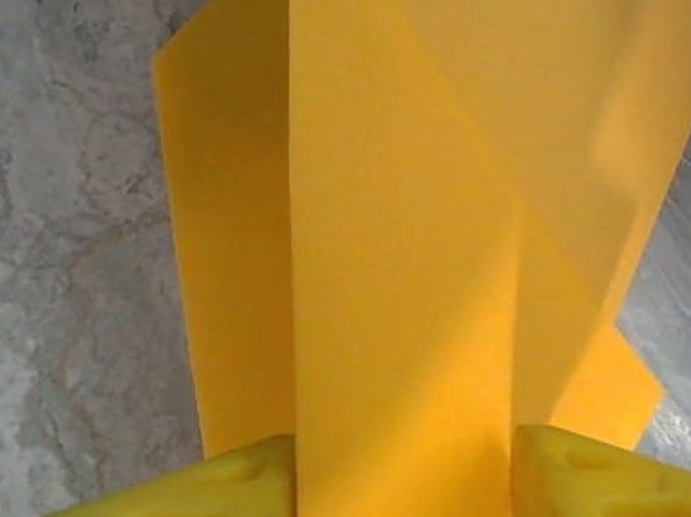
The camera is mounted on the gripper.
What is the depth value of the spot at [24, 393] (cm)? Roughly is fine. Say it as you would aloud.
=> Eleven centimetres
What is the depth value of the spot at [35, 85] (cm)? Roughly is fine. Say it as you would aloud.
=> Twelve centimetres
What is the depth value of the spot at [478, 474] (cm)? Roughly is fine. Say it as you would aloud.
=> Nine centimetres
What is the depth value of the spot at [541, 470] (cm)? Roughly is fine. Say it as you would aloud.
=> Eight centimetres
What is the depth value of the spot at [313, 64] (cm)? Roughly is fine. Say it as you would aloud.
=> Seven centimetres
